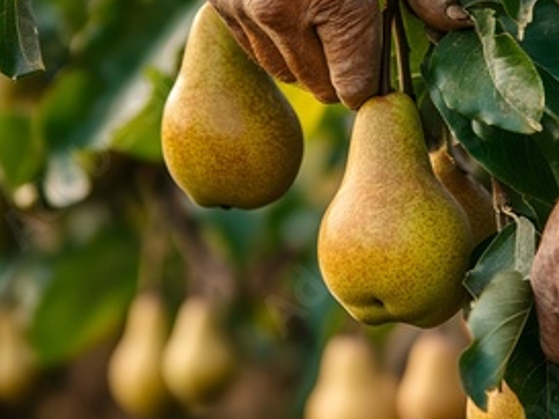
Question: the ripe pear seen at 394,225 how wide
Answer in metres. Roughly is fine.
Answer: 0.07 m.

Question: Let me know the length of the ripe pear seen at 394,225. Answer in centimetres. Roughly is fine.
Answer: 11 cm.

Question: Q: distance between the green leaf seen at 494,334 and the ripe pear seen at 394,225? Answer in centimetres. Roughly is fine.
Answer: 7 cm.

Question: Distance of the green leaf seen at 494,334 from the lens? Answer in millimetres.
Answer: 1228 mm.

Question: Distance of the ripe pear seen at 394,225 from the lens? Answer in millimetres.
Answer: 1249 mm.

